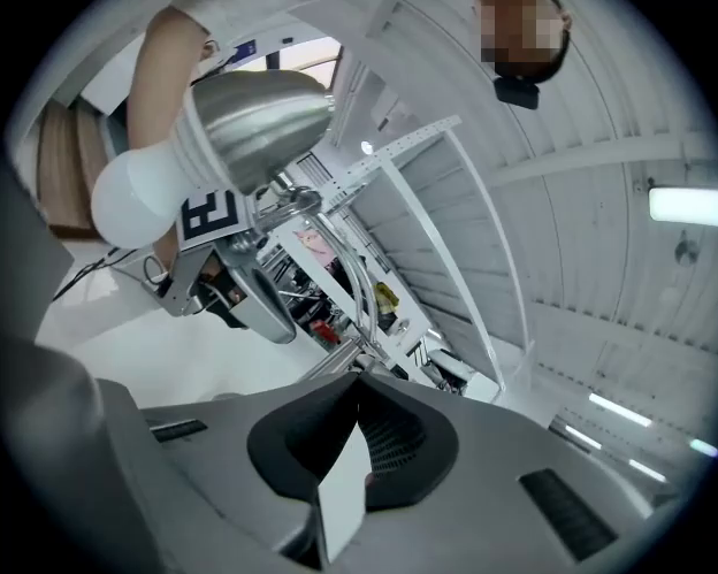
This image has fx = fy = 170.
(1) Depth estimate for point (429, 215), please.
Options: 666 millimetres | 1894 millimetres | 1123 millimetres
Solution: 1123 millimetres
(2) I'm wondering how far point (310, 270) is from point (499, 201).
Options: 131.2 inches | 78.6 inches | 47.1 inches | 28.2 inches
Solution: 78.6 inches
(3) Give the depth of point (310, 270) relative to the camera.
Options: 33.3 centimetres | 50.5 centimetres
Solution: 50.5 centimetres
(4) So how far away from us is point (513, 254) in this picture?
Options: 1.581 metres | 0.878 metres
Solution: 1.581 metres
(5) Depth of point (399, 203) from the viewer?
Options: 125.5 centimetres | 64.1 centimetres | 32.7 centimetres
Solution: 64.1 centimetres
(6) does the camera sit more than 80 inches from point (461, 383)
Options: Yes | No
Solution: No
